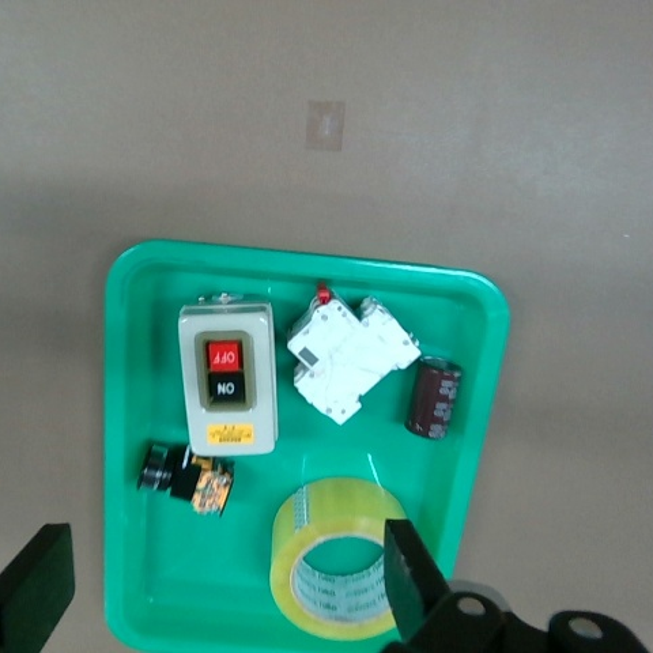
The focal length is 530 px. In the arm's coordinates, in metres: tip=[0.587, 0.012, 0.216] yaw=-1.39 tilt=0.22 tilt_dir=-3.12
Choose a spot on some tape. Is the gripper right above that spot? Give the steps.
Tape: at (346, 606)
Where the gripper would land: (256, 351)
Error right in the image ≈ 0.064 m
Error up in the image ≈ -0.213 m
Image right, in the arm's axes = (cos(yaw), sin(yaw)) = (cos(-1.39), sin(-1.39)) = (0.180, -0.984)
Image up, in the arm's axes = (-sin(yaw), cos(yaw)) = (0.984, 0.180)
Move = error right · image right + error up · image up = 0.064 · (0.180, -0.984) + (-0.213) · (0.984, 0.180) = (-0.198, -0.101) m
Goal = tip + move = (0.587, 0.012) + (-0.198, -0.101) = (0.389, -0.089) m
Length of the move = √((-0.198)² + (-0.101)²) = 0.222 m
Lined up (within 0.02 m)? 0.222 ≥ 0.02, so no
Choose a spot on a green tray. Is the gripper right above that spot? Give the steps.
Green tray: at (185, 572)
Where the gripper would land: (256, 351)
Error right in the image ≈ -0.065 m
Error up in the image ≈ -0.211 m
Image right, in the arm's axes = (cos(yaw), sin(yaw)) = (cos(-1.39), sin(-1.39)) = (0.180, -0.984)
Image up, in the arm's axes = (-sin(yaw), cos(yaw)) = (0.984, 0.180)
Move = error right · image right + error up · image up = -0.065 · (0.180, -0.984) + (-0.211) · (0.984, 0.180) = (-0.219, 0.026) m
Goal = tip + move = (0.587, 0.012) + (-0.219, 0.026) = (0.368, 0.038) m
Length of the move = √((-0.219)² + 0.026²) = 0.221 m
Lined up (within 0.02 m)? 0.221 ≥ 0.02, so no
